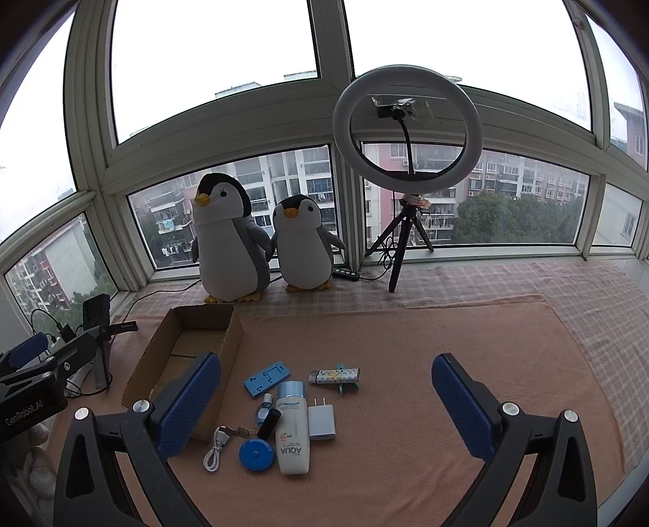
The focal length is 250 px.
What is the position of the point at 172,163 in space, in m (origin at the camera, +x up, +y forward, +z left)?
(0.288, 0.476, 0.373)

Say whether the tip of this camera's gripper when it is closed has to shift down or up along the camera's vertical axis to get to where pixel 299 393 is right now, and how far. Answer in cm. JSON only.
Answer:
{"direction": "down", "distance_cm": 12.9}

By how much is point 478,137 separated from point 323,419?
0.48 m

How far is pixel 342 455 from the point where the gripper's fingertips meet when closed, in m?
0.25

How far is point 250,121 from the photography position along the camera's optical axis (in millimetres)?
428

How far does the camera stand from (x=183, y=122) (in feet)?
1.38

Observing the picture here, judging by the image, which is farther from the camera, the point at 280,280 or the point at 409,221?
the point at 280,280

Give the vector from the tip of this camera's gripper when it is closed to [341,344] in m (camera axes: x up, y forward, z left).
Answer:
(-0.077, 0.316, -0.027)

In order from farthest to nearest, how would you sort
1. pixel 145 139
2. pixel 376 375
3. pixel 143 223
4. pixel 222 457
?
1. pixel 143 223
2. pixel 145 139
3. pixel 376 375
4. pixel 222 457

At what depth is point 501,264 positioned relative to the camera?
59.8 cm

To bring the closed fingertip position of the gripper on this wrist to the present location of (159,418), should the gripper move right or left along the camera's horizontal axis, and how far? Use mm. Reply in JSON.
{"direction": "left", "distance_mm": 56}

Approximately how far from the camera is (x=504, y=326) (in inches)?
16.37

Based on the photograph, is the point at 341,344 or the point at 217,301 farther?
the point at 217,301

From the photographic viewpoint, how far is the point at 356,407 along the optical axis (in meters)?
0.34

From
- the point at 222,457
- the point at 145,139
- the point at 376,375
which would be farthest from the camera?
the point at 145,139

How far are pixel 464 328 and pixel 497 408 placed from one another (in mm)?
432

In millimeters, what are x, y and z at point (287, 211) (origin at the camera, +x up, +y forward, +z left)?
(145, 496, 79)

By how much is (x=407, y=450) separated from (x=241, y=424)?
246 millimetres

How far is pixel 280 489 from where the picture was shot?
0.24 metres

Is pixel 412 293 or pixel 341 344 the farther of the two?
pixel 412 293

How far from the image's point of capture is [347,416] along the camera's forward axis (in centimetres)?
32.7

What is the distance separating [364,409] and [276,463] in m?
0.15

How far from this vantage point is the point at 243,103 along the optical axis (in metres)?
0.41

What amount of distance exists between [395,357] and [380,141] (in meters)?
0.45

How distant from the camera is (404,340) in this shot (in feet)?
1.43

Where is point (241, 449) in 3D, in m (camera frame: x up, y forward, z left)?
(-0.234, 0.278, 0.117)

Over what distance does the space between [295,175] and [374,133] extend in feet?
0.70
